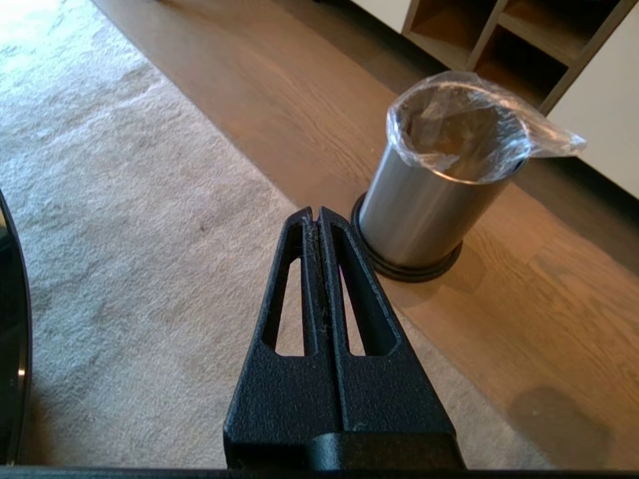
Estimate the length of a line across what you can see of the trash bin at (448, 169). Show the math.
True size ~ 21.0 cm
Endpoints: (391, 105), (485, 210)
Size in the image = sqrt((485 - 391)**2 + (210 - 105)**2) = 141 px
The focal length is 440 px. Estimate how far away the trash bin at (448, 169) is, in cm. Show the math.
Depth = focal length * true size / size in the image = 440 * 21.0 / 141 = 65.5 cm
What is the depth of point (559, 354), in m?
0.788
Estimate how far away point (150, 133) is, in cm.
100.6
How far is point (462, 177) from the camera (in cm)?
67.2
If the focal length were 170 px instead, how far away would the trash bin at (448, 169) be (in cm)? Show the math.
Depth = focal length * true size / size in the image = 170 * 21.0 / 141 = 25.3 cm
